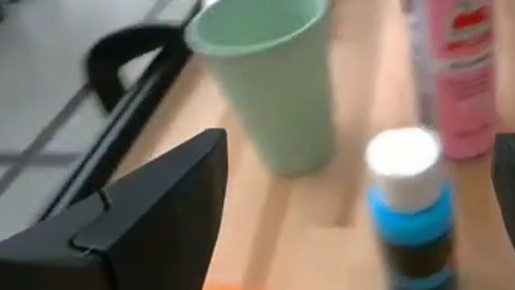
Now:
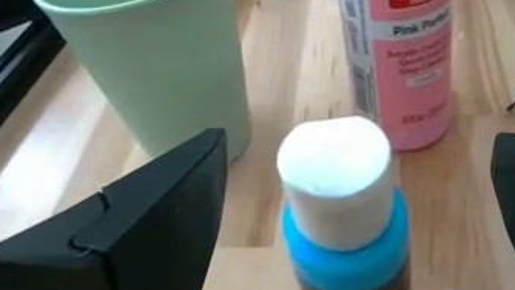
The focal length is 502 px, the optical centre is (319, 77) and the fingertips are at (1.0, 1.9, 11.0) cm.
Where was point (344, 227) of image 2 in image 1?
[408, 197]
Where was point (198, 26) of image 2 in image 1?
[305, 65]
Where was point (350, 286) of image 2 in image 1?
[412, 239]
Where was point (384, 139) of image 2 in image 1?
[436, 146]
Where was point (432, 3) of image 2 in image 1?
[478, 47]
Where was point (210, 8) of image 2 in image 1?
[311, 51]
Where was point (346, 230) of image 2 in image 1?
[409, 199]
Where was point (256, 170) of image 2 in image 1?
[341, 172]
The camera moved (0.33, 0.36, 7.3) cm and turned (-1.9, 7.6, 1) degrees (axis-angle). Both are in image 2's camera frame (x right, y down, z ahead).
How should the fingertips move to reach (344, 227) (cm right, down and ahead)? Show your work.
In image 1: (408, 197)
Lens distortion: small
Without the rotation = (408, 197) rotated by (1.9, -7.6, -1) degrees = (342, 177)
Disparity in y = 177 - 227 = -50 px
Pixels from centre = 177 - 77 = 100 px
Depth = (focal length * move down - pixels from centre * move ahead) / disparity = (502 * 0.36 - 100 * 7.3) / (-50) = (180.72 - 730) / (-50) = -549.28 / (-50) = 11.0 cm
Right of the camera = (x - centre x) * depth / focal length = (344 - 319) * 11.0 / 502 = 0.5 cm
Down from the camera = (y - centre y) * depth / focal length = (227 - 77) * 11.0 / 502 = 3.3 cm
Offset = (right, down, depth) - fingertips = (0.5, 3.3, 11.0) - (1.0, 1.9, 11.0) = (-0.5, 1.4, 0.0) cm
Between the fingers? maybe
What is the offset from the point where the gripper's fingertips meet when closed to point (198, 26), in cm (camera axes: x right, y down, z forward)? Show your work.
In image 1: (305, 65)
Lens distortion: small
Without the rotation = (305, 65) rotated by (1.9, -7.6, -1) degrees = (237, 49)
Disparity in x = 237 - 198 = 39 px
Pixels from centre = 237 - 319 = -82 px
Depth = (focal length * move right - pixels from centre * move ahead) / disparity = (502 * 0.33 - (-82) * 7.3) / 39 = (165.66 - (-598.6)) / 39 = 764.26 / 39 = 19.6 cm
Right of the camera = (x - centre x) * depth / focal length = (198 - 319) * 19.6 / 502 = -4.7 cm
Down from the camera = (y - centre y) * depth / focal length = (26 - 77) * 19.6 / 502 = -2.0 cm
Offset = (right, down, depth) - fingertips = (-4.7, -2.0, 19.6) - (1.0, 1.9, 11.0) = (-5.7, -3.9, 8.6) cm
Between the fingers? no
